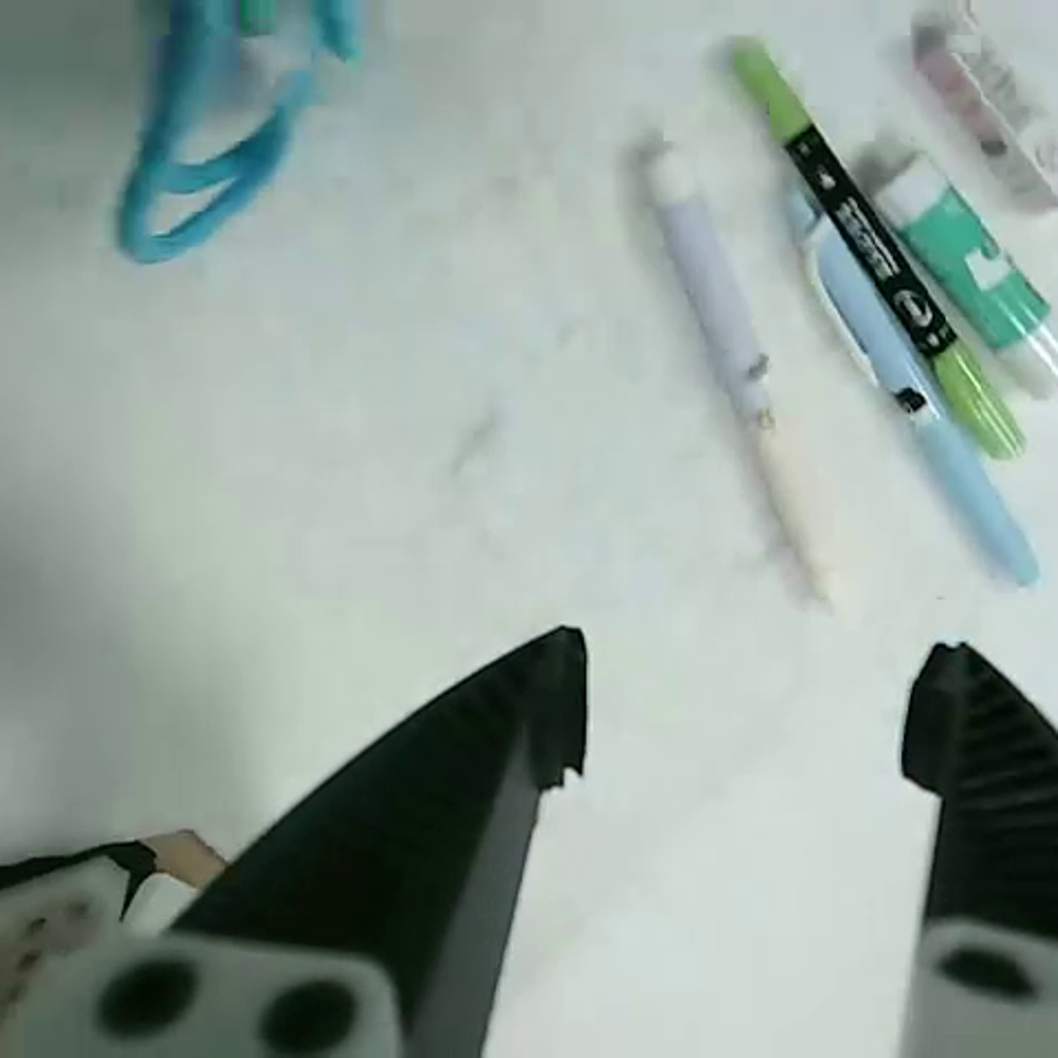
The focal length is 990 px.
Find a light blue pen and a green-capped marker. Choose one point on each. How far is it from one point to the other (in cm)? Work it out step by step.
Light blue pen: pixel (851, 298), depth ≈ 28.6 cm
Green-capped marker: pixel (973, 397), depth ≈ 29.3 cm
Gap across the image ≈ 4.6 cm
Depth gap = 29.3 − 28.6 = 0.7 cm
Straight-line distance = √(gap across the image² + depth gap²) = √(4.6² + 0.7²) = 4.7 cm
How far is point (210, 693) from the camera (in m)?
0.257
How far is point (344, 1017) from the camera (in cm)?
7.4
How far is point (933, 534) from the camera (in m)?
0.306
